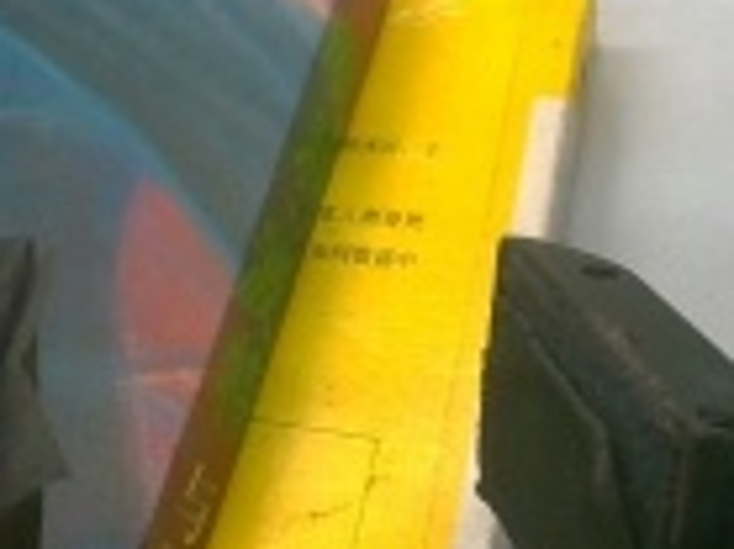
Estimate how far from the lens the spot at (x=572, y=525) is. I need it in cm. It's about 8.6 cm away.
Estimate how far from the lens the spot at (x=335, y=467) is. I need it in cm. It's about 13.9 cm away.
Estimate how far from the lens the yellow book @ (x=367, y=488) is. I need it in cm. It's about 13.8 cm away.
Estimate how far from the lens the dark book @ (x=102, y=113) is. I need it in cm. It's about 15.0 cm away.
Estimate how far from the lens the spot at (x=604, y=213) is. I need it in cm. It's about 16.4 cm away.
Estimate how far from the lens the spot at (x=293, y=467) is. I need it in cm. It's about 14.0 cm away.
